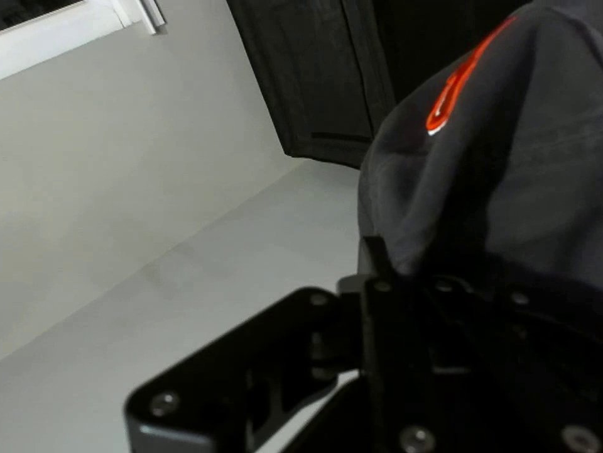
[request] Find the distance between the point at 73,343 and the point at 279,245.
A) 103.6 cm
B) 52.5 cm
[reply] B
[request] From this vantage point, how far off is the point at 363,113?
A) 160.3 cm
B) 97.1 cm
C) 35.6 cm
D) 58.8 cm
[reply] B
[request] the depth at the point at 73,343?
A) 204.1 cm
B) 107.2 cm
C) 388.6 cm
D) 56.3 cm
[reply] B
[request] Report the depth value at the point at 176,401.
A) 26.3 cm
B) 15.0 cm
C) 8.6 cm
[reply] C
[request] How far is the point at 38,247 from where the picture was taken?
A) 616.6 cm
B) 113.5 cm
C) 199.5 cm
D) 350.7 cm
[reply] B
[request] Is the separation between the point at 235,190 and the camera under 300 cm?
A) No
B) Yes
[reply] B
